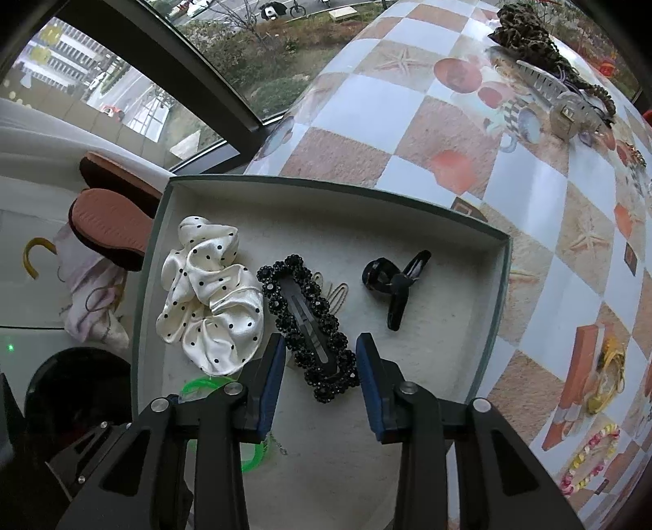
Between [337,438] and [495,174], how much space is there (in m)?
0.197

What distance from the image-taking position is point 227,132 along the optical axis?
555 millimetres

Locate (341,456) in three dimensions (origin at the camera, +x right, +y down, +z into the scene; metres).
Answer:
(0.014, 0.114, 0.131)

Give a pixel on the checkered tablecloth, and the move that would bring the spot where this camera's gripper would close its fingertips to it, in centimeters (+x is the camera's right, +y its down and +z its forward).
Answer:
(448, 122), offset (8.9, -14.5, 0.3)

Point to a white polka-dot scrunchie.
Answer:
[212, 301]

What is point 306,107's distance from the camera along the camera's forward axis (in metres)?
0.165

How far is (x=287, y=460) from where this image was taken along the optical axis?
0.460 feet

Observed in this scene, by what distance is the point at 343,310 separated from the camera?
5.48 inches

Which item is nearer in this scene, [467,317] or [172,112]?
[467,317]

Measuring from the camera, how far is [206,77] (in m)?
0.377

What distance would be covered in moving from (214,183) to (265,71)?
176.7cm

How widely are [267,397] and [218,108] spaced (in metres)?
0.630

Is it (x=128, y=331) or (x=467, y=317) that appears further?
(x=128, y=331)

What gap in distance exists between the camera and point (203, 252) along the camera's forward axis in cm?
13.1

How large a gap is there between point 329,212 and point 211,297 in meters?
0.082

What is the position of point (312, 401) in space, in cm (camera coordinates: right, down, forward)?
(-0.4, 7.5, 14.0)

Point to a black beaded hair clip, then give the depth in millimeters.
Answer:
(309,321), 132 millimeters

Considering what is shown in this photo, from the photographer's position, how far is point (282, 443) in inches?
5.60

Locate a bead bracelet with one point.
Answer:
(587, 460)

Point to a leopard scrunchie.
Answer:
(525, 36)

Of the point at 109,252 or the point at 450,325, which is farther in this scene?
the point at 109,252

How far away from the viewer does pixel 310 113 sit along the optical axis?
162 millimetres
